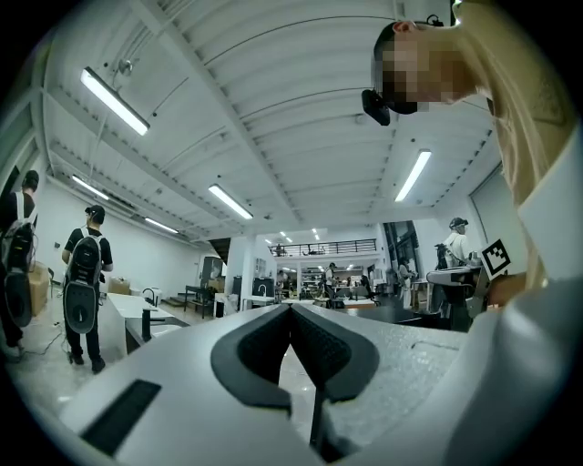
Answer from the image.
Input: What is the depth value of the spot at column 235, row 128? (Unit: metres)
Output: Roughly 1.24 metres from the viewpoint.
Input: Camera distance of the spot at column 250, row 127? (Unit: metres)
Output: Estimated at 1.43 metres.
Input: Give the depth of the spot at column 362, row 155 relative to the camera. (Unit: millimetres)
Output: I'd estimate 1776 millimetres.
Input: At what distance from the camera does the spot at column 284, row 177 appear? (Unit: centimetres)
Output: About 228 centimetres.
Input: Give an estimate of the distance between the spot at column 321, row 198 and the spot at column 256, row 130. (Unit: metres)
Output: Roughly 1.85 metres in a straight line.
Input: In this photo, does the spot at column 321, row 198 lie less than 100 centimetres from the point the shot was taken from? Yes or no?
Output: no
